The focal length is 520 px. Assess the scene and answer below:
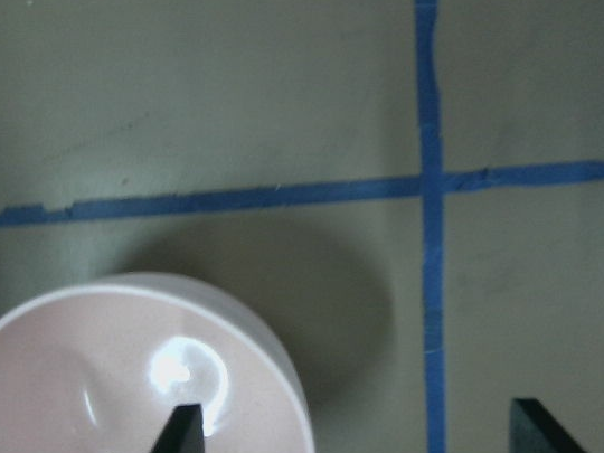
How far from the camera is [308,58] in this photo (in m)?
0.227

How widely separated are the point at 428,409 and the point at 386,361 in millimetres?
35

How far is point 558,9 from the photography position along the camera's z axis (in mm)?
212

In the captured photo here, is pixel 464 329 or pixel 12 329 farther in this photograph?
pixel 464 329

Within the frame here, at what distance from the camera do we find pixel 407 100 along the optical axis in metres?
0.228

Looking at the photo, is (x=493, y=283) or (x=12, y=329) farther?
(x=493, y=283)

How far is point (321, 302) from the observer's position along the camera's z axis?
0.844 ft

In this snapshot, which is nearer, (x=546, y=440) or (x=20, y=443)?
(x=546, y=440)

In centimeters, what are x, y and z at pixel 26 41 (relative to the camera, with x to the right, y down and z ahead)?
(-12.5, -8.4, 23.8)

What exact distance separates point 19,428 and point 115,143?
0.137m

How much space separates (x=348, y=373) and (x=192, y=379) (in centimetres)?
8.0

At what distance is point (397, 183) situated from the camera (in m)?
0.238

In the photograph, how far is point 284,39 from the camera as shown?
22.6cm

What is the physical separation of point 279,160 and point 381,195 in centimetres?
5.1

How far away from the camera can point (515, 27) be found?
8.48 inches

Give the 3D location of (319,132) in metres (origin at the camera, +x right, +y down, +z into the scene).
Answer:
(0.008, -0.043, 0.235)

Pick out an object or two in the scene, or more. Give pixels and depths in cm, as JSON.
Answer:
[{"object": "deep pink bowl", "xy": [121, 406], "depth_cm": 27.5}]

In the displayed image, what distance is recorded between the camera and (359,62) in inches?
8.88
